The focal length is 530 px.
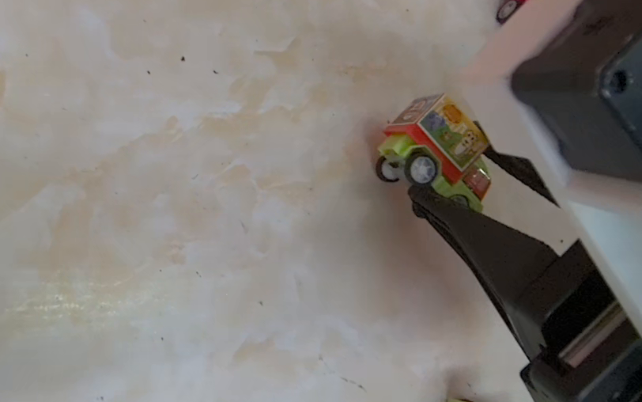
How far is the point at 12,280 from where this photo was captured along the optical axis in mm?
171

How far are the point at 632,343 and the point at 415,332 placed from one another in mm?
104

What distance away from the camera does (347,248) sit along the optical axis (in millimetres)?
263

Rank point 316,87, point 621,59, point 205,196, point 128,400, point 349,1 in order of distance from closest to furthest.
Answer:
1. point 621,59
2. point 128,400
3. point 205,196
4. point 316,87
5. point 349,1

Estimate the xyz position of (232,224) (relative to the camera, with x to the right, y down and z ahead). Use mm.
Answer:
(-38, 9, 230)

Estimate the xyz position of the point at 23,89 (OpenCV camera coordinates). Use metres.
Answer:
(-0.115, -0.041, 0.184)

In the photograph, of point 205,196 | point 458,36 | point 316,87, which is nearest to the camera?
point 205,196

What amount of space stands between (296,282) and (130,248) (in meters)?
0.08

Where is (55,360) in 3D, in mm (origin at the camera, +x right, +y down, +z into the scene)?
(-94, 55, 177)

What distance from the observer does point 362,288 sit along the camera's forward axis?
263 mm

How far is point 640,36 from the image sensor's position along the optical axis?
127 mm

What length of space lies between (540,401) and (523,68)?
0.11 m

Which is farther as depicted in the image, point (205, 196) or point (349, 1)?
point (349, 1)

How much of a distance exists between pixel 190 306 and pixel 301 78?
118mm

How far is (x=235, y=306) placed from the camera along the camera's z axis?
0.733 feet

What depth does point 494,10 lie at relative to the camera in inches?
14.17

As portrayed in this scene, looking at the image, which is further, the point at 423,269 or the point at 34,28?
the point at 423,269

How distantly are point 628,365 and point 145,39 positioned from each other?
19.4 cm

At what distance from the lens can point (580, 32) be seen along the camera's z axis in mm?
136

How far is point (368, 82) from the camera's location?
0.29 m

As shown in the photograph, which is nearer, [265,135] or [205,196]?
[205,196]

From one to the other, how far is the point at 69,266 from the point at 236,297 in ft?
0.23

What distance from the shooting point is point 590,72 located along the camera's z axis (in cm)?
12.6
